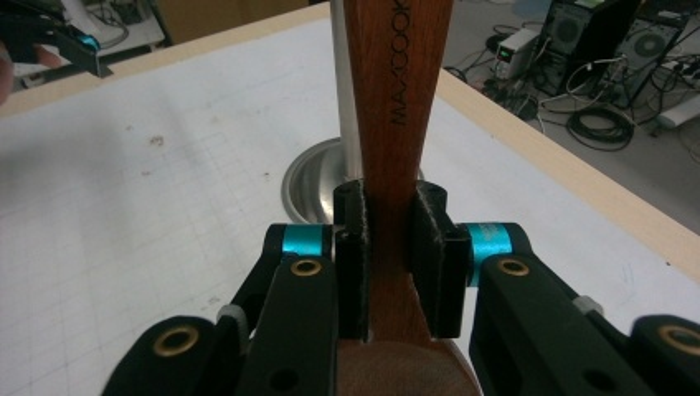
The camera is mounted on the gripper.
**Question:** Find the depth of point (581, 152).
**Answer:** about 132.8 centimetres

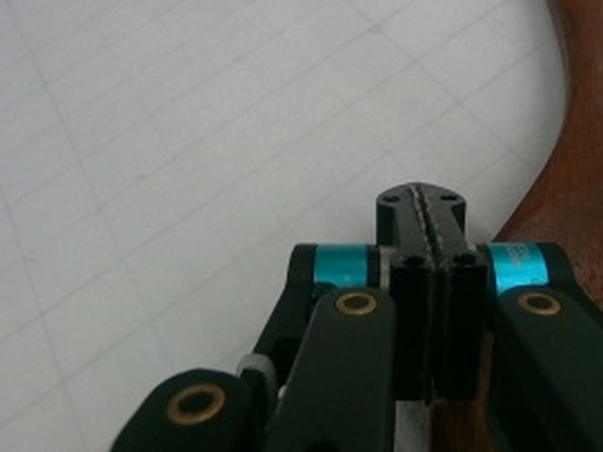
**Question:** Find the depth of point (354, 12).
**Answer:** about 14.6 centimetres

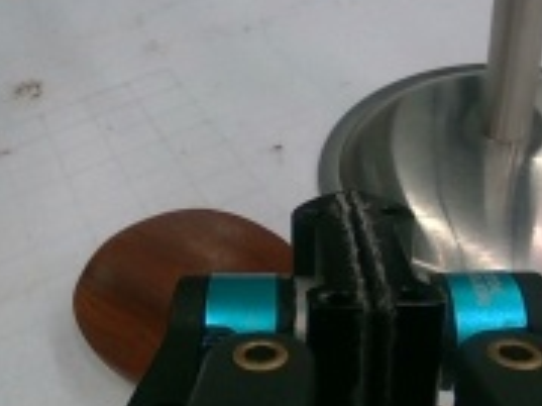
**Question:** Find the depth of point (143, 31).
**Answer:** about 40.0 centimetres

